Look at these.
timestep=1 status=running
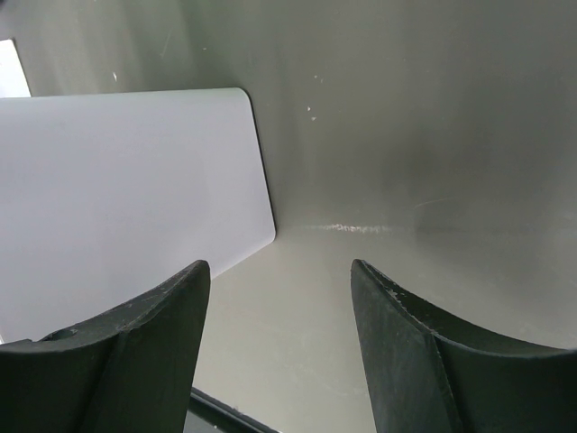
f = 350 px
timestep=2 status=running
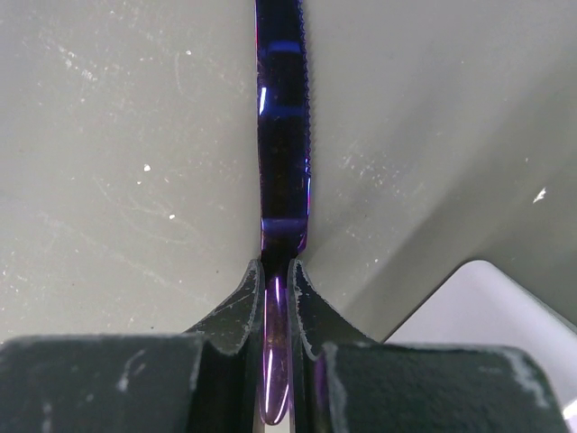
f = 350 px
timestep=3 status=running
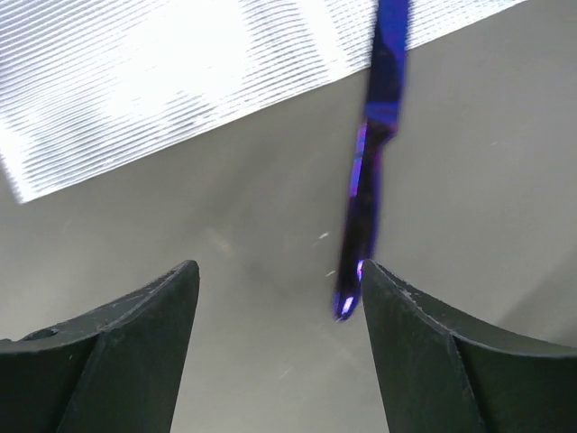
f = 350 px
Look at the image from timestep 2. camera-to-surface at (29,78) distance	4.8 inches
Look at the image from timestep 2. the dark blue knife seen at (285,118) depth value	4.9 inches
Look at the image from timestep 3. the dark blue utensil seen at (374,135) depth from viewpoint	7.1 inches
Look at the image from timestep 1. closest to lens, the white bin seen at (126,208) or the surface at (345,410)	the white bin seen at (126,208)
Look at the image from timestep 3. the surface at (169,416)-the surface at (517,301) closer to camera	the surface at (169,416)
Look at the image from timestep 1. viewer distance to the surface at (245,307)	10.2 inches
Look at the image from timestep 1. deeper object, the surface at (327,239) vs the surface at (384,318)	the surface at (327,239)
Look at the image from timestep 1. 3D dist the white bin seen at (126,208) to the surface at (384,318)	4.0 inches
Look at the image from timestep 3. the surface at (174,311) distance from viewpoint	4.4 inches
